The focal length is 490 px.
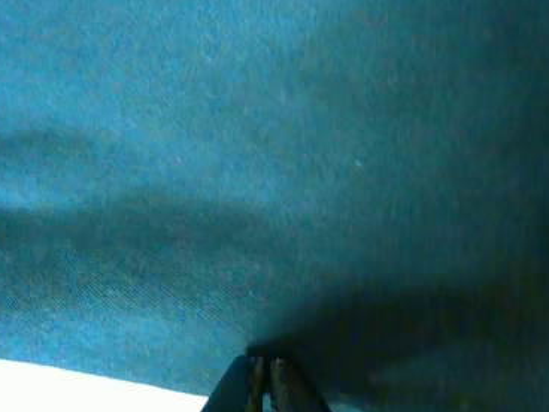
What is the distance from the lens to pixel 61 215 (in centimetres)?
14.1

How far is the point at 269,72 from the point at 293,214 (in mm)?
34

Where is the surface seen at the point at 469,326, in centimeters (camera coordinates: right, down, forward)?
(4.4, 2.7, 10.9)

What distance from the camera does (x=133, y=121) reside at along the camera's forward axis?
129 mm

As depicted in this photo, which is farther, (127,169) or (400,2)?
(127,169)

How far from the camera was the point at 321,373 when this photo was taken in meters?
0.119

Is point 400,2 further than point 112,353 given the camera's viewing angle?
No

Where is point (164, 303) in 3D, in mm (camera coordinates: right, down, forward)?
(-29, 26, 126)

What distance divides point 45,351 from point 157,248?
0.050 meters

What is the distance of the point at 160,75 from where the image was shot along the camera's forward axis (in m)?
0.124

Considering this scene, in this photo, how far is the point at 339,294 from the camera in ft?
0.383

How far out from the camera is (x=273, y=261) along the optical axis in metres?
0.121

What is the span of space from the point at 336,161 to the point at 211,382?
2.69 inches

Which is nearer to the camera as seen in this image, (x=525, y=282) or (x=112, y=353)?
(x=525, y=282)

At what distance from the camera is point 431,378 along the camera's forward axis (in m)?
0.112

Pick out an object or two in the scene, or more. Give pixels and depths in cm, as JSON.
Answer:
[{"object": "cloth", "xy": [284, 133], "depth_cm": 11.6}]

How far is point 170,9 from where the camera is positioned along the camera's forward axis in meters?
0.120

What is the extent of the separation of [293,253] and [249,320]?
0.068 feet
